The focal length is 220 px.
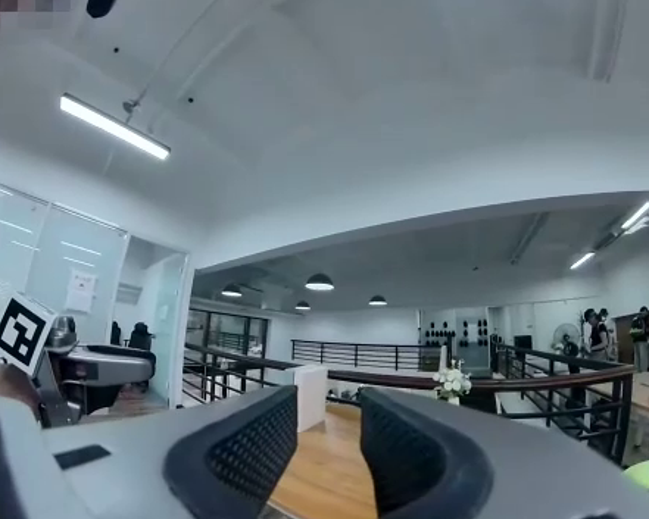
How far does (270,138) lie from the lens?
2.860 meters

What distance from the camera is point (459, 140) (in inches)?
64.83

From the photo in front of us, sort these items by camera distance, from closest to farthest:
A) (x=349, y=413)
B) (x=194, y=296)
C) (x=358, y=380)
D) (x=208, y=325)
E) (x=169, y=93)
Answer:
(x=349, y=413)
(x=358, y=380)
(x=169, y=93)
(x=194, y=296)
(x=208, y=325)

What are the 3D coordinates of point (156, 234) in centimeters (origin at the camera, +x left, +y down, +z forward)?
(245.9, -40.1, 285.8)

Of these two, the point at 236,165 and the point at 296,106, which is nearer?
the point at 296,106

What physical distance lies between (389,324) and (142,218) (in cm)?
660.7

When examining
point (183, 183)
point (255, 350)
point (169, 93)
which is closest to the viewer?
point (169, 93)

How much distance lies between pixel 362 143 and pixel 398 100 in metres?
0.679

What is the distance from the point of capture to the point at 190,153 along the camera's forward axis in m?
2.890

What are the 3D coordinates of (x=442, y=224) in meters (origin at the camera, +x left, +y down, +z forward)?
(-0.948, -0.296, 1.669)

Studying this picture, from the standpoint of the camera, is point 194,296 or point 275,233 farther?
point 194,296

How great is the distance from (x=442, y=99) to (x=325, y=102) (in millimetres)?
1290

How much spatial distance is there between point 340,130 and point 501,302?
5.509m

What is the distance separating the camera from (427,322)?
6.423 metres

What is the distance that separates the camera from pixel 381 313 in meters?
6.791

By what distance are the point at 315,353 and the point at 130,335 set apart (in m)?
5.759

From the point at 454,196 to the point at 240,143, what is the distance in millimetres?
2803

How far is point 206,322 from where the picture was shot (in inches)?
243.38

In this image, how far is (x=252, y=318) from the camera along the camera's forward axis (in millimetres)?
7054

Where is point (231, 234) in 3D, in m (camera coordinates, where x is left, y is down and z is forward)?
(1.324, -0.367, 3.071)

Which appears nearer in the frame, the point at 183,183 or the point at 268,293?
the point at 183,183

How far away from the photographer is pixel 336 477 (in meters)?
0.595

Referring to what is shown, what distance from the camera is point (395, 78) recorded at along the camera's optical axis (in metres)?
2.011
